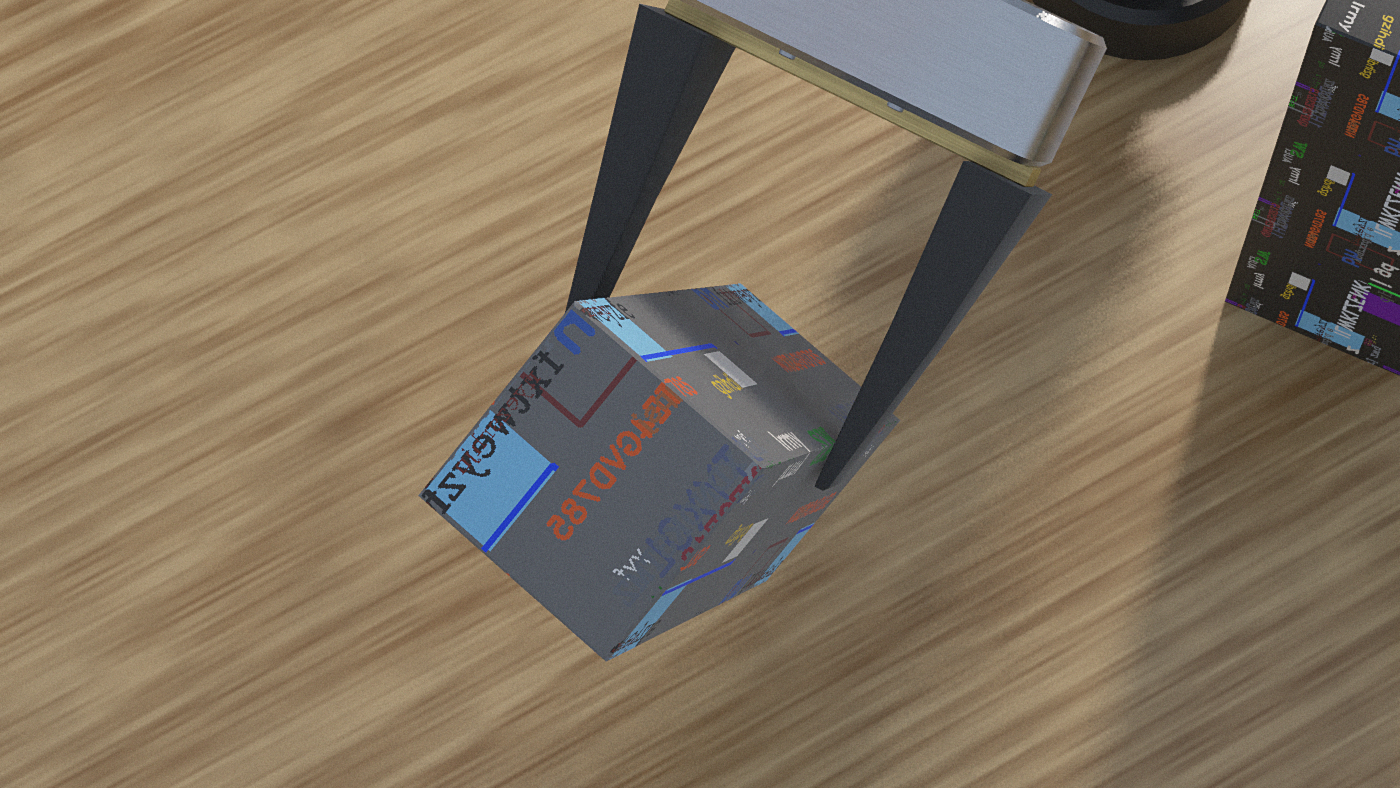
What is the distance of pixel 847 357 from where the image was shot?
1.280 m

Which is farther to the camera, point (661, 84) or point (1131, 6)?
point (1131, 6)

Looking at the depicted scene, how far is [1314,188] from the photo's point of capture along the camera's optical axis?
1185 millimetres

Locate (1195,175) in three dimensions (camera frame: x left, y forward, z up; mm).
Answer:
(-183, 1308, 81)

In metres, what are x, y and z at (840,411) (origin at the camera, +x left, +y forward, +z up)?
(-0.042, 1.051, -0.005)

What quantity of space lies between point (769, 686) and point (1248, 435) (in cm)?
19.7

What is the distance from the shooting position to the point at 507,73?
4.350 ft

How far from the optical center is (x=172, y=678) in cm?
123.3

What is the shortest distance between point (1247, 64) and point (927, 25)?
0.386 metres

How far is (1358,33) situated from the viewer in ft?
3.589

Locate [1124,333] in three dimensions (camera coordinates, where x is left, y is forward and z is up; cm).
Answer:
(-15.4, 128.4, 2.2)

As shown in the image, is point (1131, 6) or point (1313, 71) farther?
point (1131, 6)

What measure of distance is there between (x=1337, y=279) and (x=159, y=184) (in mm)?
431

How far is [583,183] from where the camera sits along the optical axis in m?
1.308

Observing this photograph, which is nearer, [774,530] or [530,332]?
[774,530]

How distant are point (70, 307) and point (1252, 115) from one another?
44.3 cm

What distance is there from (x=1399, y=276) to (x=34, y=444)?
485mm

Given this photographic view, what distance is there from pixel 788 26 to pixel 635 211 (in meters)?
0.074

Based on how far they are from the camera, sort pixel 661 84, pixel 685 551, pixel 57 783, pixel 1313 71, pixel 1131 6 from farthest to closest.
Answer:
pixel 1131 6, pixel 57 783, pixel 1313 71, pixel 661 84, pixel 685 551

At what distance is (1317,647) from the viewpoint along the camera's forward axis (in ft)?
4.057

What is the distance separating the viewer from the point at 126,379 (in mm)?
1278

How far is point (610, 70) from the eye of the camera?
1.326 m

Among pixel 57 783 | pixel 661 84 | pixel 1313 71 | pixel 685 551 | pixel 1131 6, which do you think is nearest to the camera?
pixel 685 551
